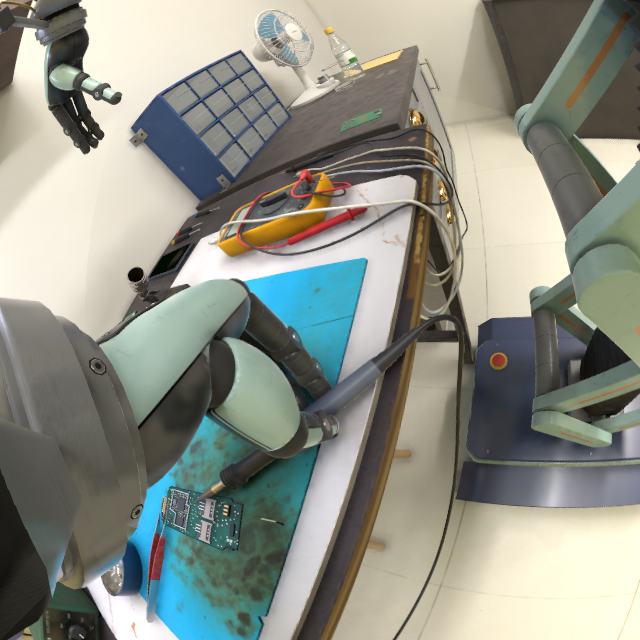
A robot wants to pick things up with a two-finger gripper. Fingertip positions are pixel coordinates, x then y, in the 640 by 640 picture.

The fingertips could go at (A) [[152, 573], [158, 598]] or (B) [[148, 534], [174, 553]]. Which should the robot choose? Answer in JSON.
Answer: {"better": "B", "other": "slips"}

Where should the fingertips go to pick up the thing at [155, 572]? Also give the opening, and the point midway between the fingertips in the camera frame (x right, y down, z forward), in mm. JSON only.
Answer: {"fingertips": [[146, 545], [175, 563]], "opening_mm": 50, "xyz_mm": [-139, 204, 177]}

